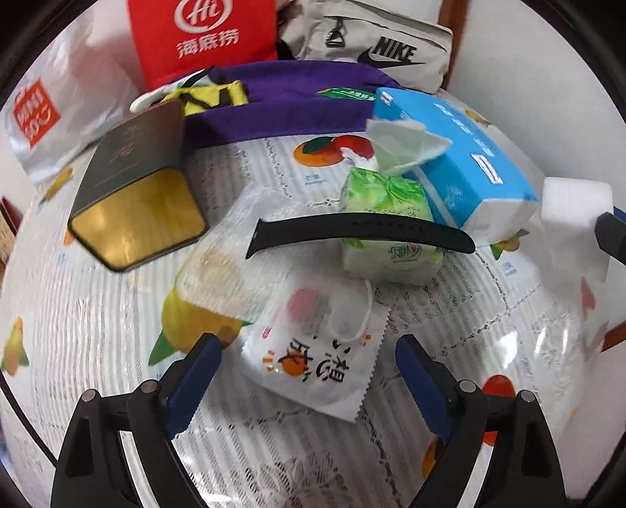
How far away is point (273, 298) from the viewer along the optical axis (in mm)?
128

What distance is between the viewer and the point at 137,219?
0.350 ft

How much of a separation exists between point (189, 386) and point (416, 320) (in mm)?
117

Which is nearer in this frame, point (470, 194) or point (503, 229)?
point (470, 194)

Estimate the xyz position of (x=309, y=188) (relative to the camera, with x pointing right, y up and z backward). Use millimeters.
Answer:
(0, 62, -172)

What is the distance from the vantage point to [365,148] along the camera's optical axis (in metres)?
0.203

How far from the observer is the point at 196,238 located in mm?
144

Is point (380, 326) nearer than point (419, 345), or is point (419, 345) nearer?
point (419, 345)

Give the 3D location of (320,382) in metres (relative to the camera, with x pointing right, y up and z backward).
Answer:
(0.006, -0.054, -0.108)

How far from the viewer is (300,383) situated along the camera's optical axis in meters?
0.107

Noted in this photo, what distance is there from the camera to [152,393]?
0.061 metres

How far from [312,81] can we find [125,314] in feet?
1.267

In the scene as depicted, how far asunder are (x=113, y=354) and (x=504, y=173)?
0.280 meters

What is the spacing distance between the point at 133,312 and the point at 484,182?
0.749 feet

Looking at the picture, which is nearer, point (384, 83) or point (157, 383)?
point (157, 383)

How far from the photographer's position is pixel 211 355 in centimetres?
9.6

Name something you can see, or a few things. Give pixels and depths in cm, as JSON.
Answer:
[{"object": "white printed sachet", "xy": [317, 356], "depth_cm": 11.4}, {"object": "green tissue pack", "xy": [387, 195], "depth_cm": 14.3}]

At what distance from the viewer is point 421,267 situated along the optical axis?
0.116 metres
